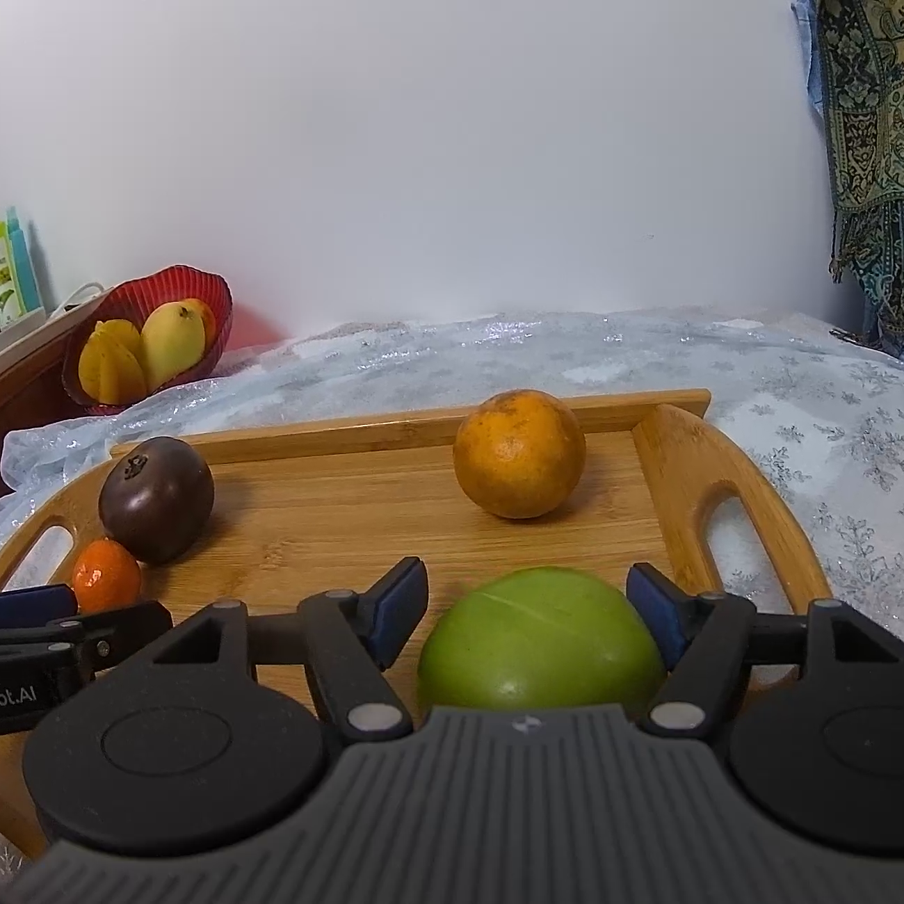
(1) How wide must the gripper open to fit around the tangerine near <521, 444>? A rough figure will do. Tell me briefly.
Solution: In reality, the tangerine near <521, 444> is 2 in wide.
